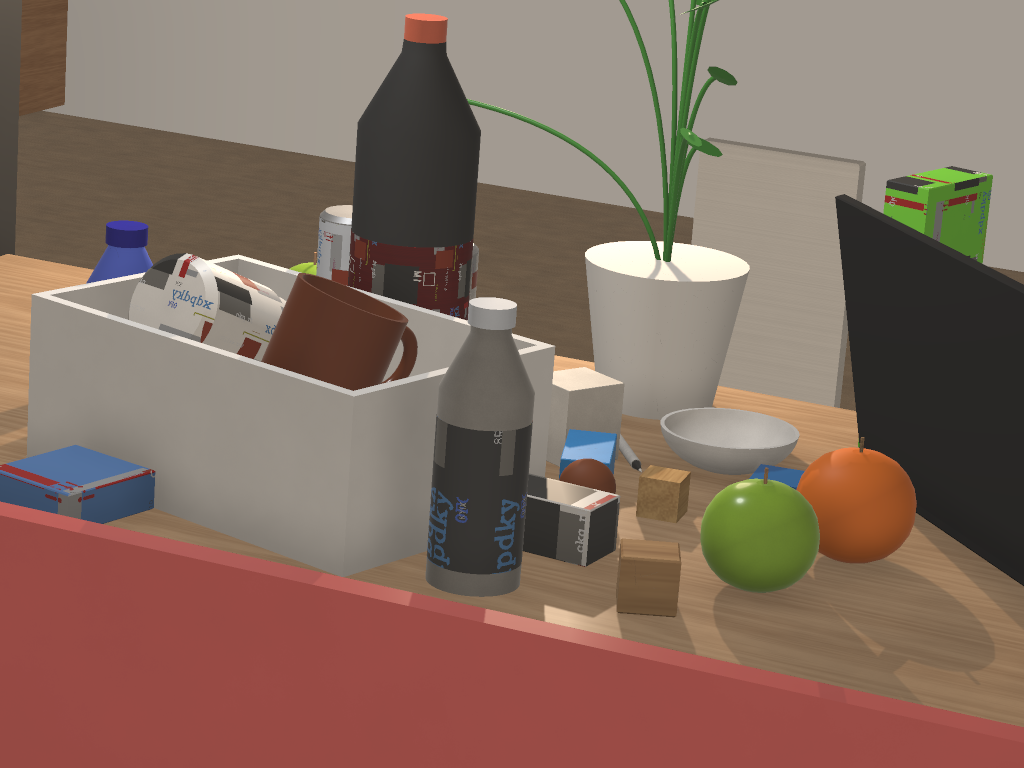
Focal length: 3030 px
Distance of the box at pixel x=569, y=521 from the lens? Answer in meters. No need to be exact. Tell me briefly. It's 2.0 m away.
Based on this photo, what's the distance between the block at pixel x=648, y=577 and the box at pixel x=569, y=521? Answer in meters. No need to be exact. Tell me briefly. Around 0.1 m, point to point.
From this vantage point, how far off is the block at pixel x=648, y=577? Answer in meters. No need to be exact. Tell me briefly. Roughly 1.9 m.
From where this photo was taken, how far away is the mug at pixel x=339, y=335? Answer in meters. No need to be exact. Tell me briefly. Maybe 2.0 m.
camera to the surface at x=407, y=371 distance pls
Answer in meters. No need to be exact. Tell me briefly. I'd say 2.1 m.
